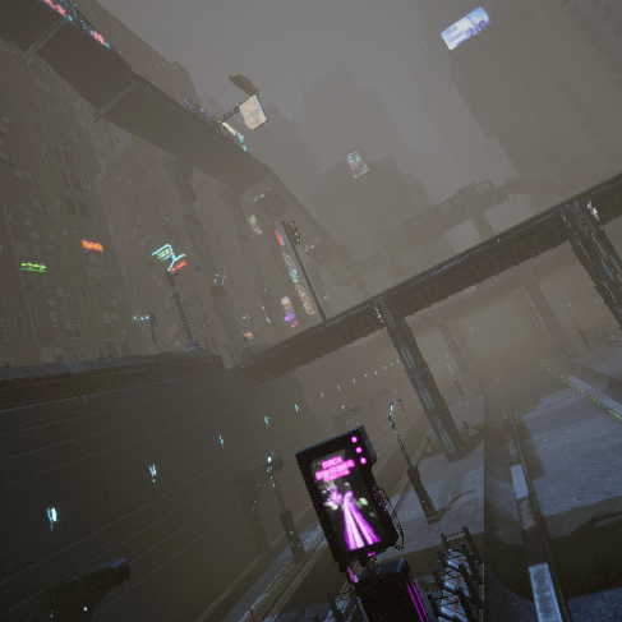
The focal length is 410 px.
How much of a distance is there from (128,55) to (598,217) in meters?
77.0

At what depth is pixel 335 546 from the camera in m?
12.4

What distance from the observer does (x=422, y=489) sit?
2023 cm

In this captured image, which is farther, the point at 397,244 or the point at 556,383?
the point at 397,244

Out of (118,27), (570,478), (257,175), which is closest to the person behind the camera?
(570,478)

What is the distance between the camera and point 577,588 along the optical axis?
42.7 feet

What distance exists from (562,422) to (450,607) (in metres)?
22.3

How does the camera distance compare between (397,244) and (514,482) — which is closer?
(514,482)

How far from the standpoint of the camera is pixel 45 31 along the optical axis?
3235cm

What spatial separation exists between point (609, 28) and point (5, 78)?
78483 millimetres

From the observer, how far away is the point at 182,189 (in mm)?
46224

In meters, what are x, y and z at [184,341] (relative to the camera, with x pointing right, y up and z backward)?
(-14.50, -3.36, -48.12)

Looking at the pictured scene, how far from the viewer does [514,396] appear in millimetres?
45058

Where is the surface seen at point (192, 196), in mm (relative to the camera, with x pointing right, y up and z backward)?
(-13773, 13559, -47471)

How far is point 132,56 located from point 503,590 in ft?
282

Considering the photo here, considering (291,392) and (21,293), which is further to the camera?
(291,392)

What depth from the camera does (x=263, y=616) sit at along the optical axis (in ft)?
59.9

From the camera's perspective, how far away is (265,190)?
59.7m

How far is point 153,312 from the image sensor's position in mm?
49144

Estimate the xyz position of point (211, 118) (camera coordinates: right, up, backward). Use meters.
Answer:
(-11.66, 22.85, -47.26)

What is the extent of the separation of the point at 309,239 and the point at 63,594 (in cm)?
6005

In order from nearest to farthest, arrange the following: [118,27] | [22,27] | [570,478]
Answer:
[570,478] → [22,27] → [118,27]

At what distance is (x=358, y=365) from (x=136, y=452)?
134 feet
